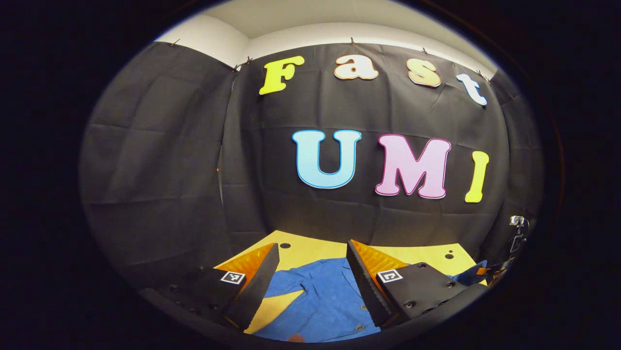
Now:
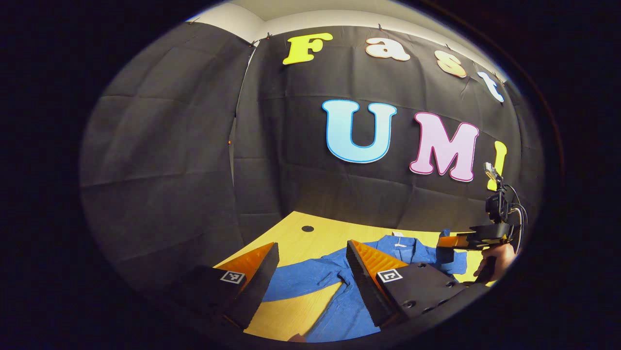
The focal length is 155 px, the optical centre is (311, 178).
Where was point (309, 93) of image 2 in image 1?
[281, 125]
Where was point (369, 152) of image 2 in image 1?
[336, 179]
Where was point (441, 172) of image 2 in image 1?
[408, 192]
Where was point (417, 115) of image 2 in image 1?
[381, 139]
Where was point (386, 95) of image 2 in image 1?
[352, 120]
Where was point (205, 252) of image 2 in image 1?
[200, 263]
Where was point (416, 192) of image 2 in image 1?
[384, 212]
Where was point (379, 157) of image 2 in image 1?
[345, 182]
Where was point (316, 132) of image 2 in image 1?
[288, 162]
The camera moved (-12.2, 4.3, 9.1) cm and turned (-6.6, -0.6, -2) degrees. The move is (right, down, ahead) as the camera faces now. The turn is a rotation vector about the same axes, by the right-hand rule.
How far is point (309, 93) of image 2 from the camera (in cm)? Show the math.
In image 1: (281, 125)
Lens distortion: too large to triangulate
Depth by eye ≈ 62.0 cm
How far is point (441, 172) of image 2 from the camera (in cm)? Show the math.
In image 1: (408, 192)
Lens distortion: too large to triangulate
Depth by eye ≈ 50.7 cm
